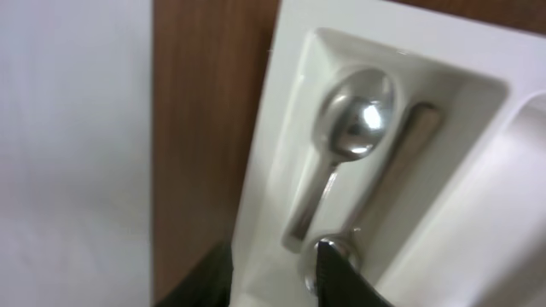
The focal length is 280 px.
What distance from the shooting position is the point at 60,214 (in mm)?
272

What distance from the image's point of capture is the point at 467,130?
0.142 metres

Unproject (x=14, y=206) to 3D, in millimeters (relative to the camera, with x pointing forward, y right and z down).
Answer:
(231, -216, 46)

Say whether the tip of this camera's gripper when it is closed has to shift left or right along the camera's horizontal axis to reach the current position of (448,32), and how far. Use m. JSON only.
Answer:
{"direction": "right", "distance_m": 0.078}

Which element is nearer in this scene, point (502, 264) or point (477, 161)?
point (477, 161)

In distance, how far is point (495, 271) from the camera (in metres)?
0.190

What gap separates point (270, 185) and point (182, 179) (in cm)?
15.8

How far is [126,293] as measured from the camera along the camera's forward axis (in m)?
0.446

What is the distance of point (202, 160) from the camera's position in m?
0.298

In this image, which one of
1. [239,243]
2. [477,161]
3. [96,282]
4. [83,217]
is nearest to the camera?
[477,161]

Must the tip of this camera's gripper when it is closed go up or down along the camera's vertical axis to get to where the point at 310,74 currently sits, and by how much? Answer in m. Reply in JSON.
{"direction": "up", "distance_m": 0.084}

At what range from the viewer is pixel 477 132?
13.3 centimetres

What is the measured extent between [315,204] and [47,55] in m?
0.238

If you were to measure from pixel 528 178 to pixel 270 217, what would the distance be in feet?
0.583

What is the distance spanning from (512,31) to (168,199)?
356 mm

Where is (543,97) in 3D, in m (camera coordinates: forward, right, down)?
(0.116, 0.116, -0.023)

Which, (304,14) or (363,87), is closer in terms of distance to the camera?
(304,14)

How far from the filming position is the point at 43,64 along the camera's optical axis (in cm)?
20.3

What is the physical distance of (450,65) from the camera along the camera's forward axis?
12.5 cm

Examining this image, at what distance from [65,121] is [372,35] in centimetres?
25.0

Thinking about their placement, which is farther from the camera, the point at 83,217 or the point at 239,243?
the point at 83,217

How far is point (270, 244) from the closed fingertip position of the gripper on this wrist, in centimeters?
19.0

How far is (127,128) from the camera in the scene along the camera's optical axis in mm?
295

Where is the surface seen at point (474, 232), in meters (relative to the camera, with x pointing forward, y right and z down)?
(0.187, 0.140, 0.055)

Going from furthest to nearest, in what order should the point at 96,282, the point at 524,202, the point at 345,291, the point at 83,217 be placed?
the point at 96,282, the point at 83,217, the point at 524,202, the point at 345,291

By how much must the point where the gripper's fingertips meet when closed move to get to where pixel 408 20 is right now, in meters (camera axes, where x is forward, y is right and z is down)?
(0.030, 0.063, -0.095)

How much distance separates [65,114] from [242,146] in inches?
6.04
